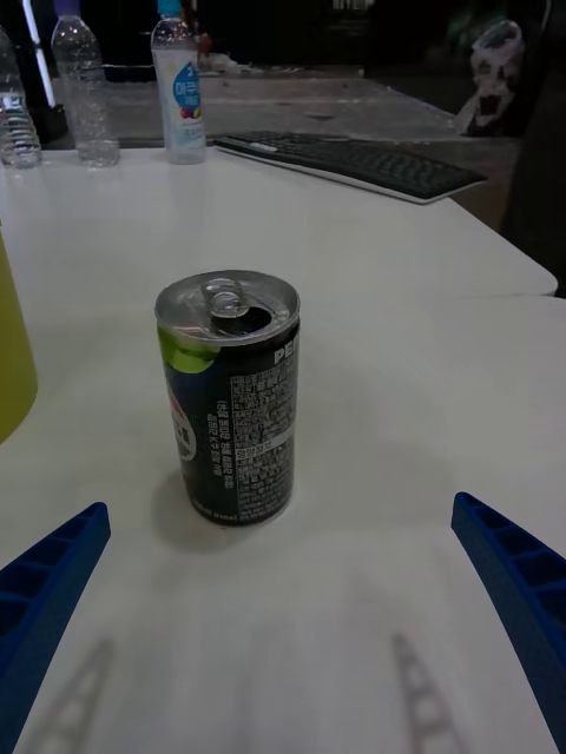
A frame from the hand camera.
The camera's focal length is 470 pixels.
What does the can measure lengthwise (m)?
Answer: About 0.111 metres
Looking at the can, how wide is it (m)?
Answer: About 0.049 metres
